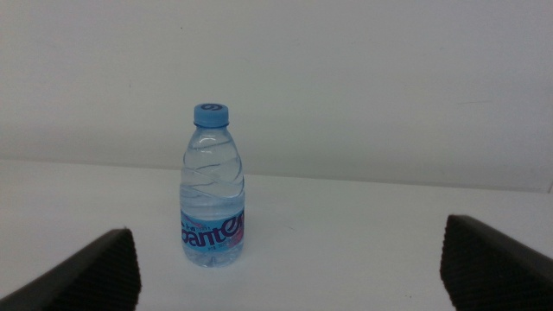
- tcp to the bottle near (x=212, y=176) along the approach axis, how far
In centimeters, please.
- Approx. 23.2 centimeters.
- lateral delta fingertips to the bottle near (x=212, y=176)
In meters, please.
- Left 0.067 meters.
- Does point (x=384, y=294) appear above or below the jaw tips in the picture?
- Below.
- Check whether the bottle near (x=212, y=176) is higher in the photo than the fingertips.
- Yes.
